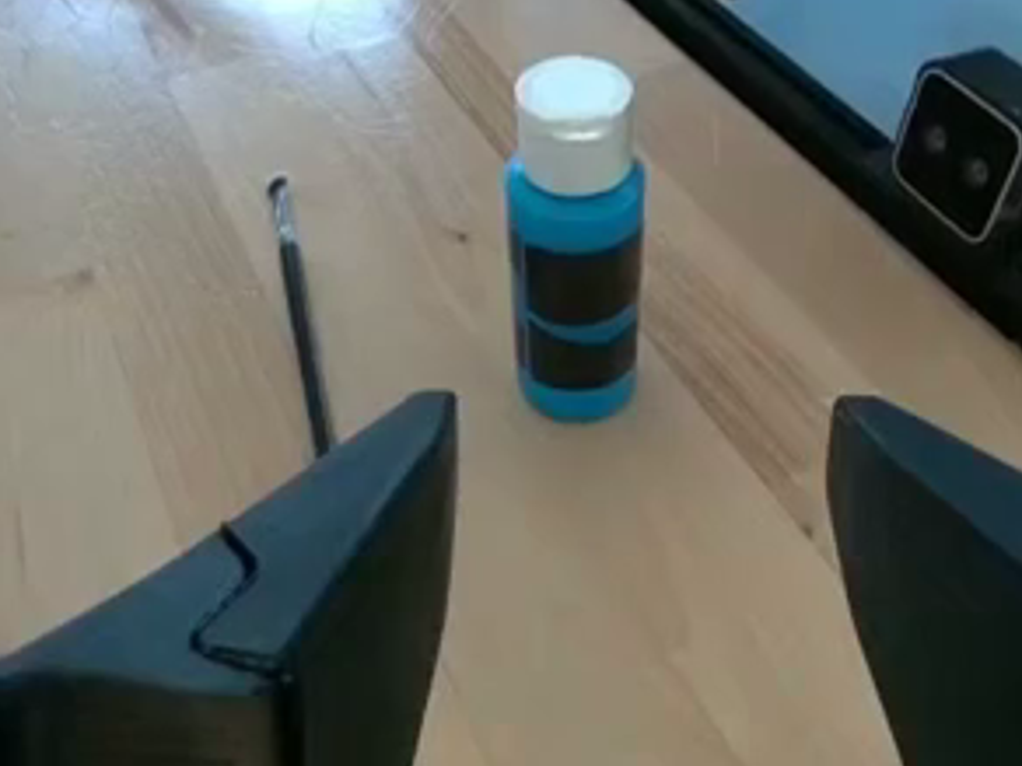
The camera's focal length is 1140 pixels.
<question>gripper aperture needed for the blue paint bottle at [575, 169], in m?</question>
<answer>About 0.031 m.</answer>
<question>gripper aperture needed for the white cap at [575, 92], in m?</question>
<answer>About 0.025 m.</answer>
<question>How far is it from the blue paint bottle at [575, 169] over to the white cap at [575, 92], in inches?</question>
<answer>About 0.7 in.</answer>
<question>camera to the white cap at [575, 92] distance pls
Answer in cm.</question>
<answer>About 25.6 cm.</answer>
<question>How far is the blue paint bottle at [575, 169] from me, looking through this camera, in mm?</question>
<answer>About 257 mm.</answer>
